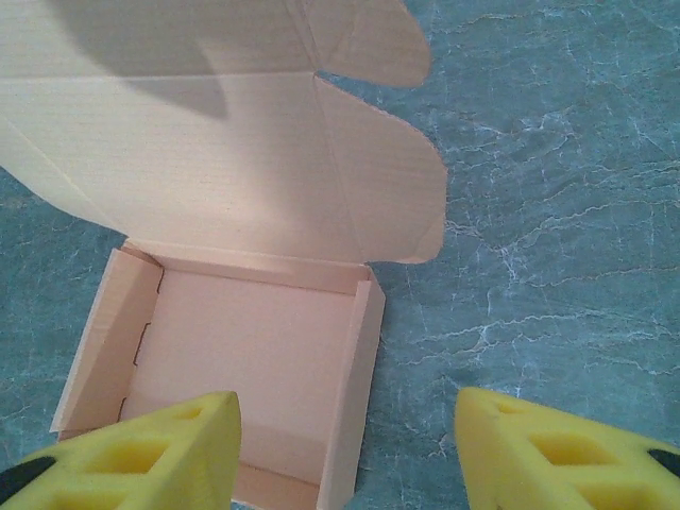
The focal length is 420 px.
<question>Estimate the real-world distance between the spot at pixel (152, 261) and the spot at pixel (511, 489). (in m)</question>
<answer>Close to 0.245 m.</answer>
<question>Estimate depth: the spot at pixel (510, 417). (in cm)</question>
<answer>Approximately 7.5 cm.</answer>
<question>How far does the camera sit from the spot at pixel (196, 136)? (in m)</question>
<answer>Around 0.142 m.</answer>
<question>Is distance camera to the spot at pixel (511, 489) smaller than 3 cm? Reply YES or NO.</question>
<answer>NO</answer>
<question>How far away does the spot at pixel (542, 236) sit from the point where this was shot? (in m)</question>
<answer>Estimated at 0.221 m.</answer>
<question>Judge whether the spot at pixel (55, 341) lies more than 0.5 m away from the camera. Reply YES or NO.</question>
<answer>NO</answer>
